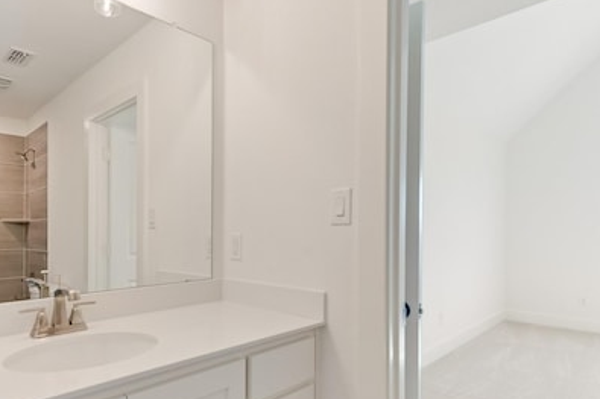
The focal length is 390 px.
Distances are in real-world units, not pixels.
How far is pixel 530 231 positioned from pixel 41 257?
5.69 meters

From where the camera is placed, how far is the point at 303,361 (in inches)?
51.2

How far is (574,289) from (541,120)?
208cm

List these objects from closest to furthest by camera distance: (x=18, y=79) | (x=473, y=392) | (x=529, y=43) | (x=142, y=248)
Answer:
(x=18, y=79)
(x=142, y=248)
(x=473, y=392)
(x=529, y=43)

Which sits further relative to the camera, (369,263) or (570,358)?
(570,358)

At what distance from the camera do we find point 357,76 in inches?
53.9

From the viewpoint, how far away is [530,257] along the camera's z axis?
547cm

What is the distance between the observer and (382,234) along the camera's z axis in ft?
4.14

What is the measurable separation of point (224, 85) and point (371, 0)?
0.76 meters

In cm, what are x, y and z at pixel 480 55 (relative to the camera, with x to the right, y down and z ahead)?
(140, -113, 354)

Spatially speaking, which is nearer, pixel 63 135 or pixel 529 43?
pixel 63 135

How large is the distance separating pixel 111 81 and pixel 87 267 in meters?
0.77

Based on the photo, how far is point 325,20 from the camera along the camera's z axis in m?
1.48

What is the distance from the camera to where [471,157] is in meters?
4.63

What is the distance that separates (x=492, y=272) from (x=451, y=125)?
2.11m

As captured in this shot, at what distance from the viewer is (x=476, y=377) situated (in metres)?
3.27

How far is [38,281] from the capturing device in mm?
1213

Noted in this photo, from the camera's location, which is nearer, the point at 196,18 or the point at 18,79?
the point at 18,79

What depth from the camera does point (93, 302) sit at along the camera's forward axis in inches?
50.9

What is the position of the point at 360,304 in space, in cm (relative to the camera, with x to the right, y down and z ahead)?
(18, 34, 129)

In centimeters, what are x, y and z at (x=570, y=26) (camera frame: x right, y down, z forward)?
(233, -150, 406)

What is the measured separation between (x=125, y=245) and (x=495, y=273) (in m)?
4.92

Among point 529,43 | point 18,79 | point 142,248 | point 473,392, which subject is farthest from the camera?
point 529,43
